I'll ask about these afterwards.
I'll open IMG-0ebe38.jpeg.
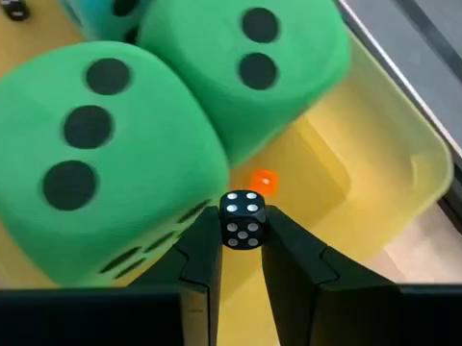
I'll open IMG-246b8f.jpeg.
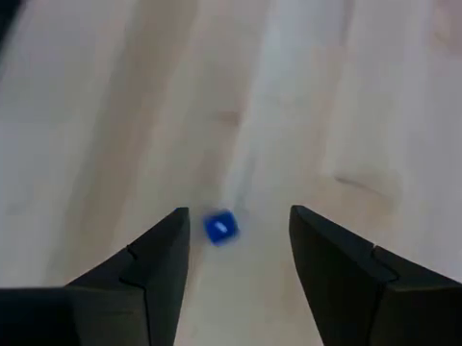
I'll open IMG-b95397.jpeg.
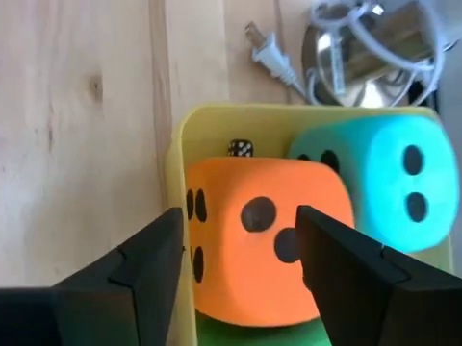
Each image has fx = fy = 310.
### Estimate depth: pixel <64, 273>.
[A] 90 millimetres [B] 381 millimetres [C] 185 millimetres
C

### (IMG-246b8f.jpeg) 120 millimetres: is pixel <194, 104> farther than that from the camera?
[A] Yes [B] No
A

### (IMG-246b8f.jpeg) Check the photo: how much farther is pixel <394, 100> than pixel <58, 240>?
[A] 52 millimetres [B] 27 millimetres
B

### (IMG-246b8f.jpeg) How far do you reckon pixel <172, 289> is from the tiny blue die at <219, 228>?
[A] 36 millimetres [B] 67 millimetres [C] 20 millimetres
B

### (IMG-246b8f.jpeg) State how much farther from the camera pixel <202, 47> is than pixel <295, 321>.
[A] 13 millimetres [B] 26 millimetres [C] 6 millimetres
B

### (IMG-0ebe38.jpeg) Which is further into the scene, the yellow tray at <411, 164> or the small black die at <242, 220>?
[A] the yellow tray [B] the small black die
A

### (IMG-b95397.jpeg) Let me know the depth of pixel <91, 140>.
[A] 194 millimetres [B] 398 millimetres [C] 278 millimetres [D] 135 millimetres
A

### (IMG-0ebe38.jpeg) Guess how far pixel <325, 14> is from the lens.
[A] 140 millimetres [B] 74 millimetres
A

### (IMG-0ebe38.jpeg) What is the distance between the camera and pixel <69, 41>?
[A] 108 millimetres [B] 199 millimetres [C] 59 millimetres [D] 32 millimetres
B

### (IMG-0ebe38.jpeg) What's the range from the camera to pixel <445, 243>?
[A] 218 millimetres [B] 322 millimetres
A

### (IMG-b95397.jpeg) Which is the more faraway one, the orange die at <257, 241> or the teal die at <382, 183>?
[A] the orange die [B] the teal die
B

